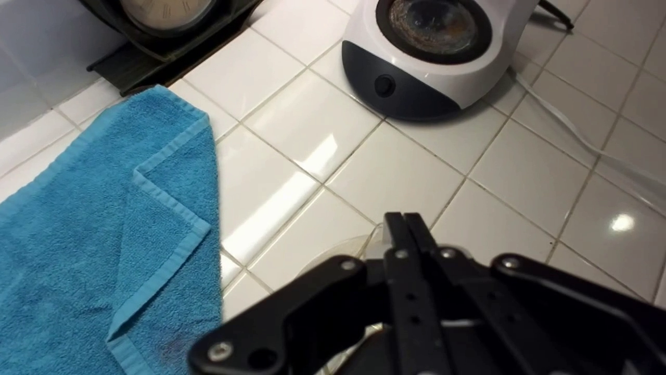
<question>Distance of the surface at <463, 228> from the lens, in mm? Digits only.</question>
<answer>385</answer>
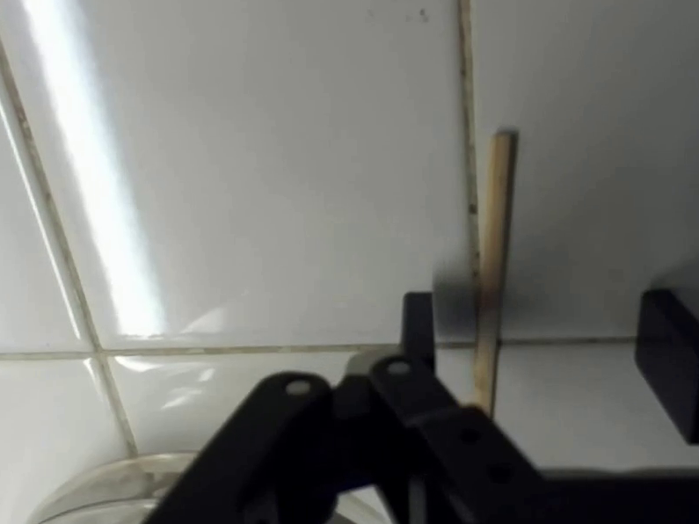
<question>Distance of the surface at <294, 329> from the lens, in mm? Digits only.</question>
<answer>181</answer>
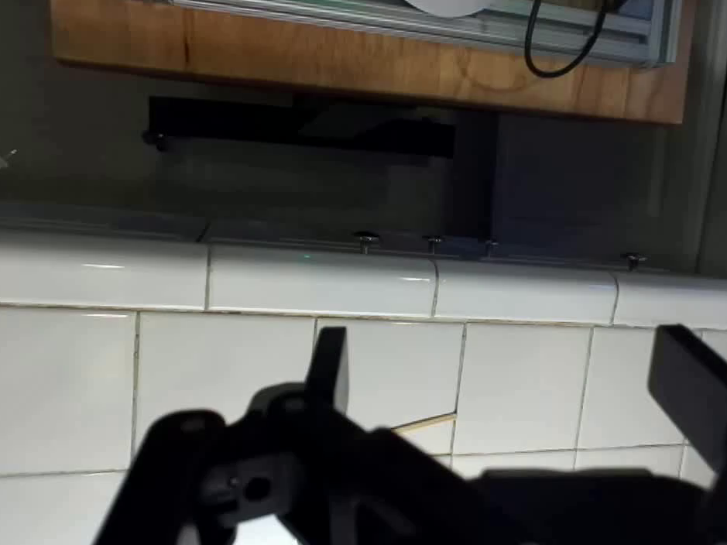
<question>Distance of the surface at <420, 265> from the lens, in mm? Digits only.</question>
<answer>405</answer>
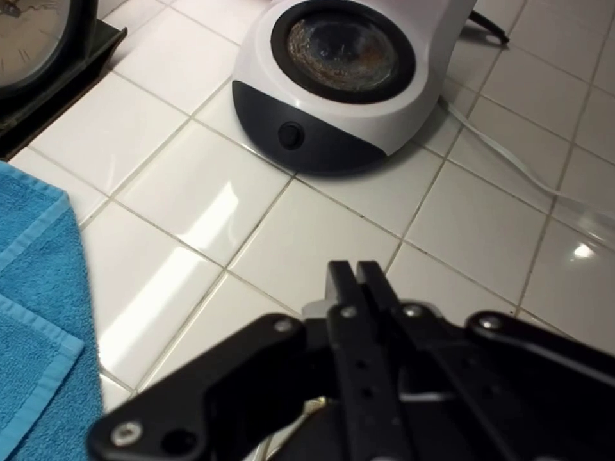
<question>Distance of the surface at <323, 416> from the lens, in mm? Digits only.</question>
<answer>92</answer>
